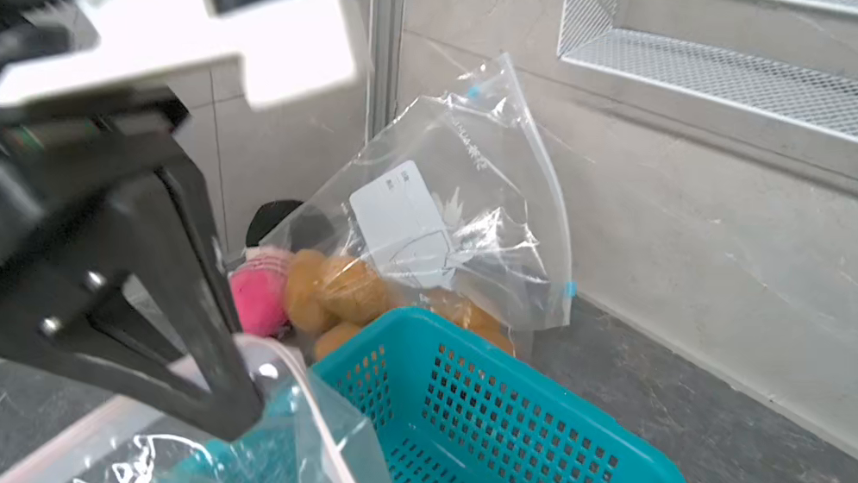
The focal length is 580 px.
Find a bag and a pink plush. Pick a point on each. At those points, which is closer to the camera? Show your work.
Bag: at (440, 224), depth ≈ 53.0 cm
Pink plush: at (261, 279), depth ≈ 62.3 cm
Compare the depths: 53.0 < 62.3
Closer: bag
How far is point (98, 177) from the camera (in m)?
0.151
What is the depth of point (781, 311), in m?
0.581
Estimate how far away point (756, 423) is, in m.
0.572
